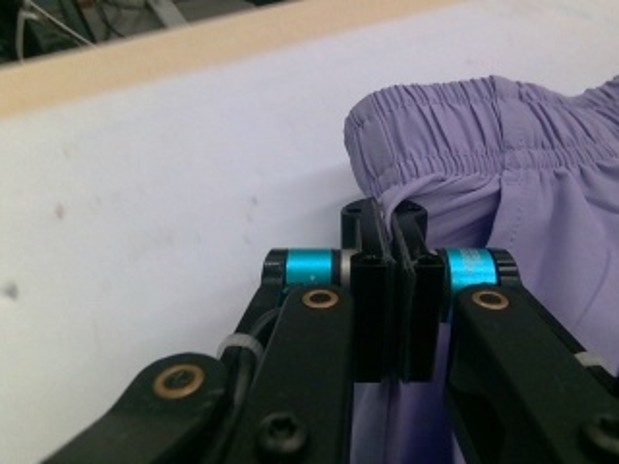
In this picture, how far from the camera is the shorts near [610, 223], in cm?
14 cm.

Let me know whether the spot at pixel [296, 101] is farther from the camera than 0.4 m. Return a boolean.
False

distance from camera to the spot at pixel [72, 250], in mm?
153 mm.

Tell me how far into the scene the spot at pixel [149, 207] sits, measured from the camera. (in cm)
16 cm.

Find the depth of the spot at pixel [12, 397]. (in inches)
5 in.

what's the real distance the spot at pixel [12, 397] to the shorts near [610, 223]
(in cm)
20 cm.

